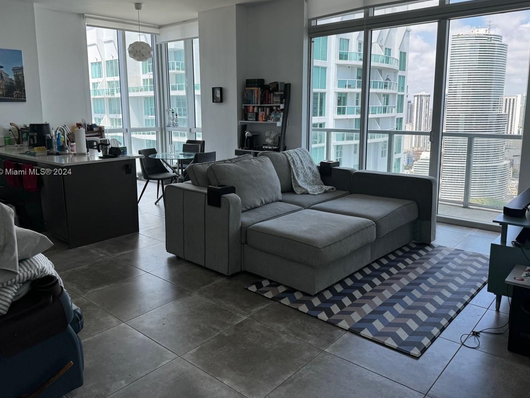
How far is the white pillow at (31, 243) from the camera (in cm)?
183.3
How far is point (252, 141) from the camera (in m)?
6.45
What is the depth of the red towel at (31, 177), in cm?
435.2
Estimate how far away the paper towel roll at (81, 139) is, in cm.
464.8
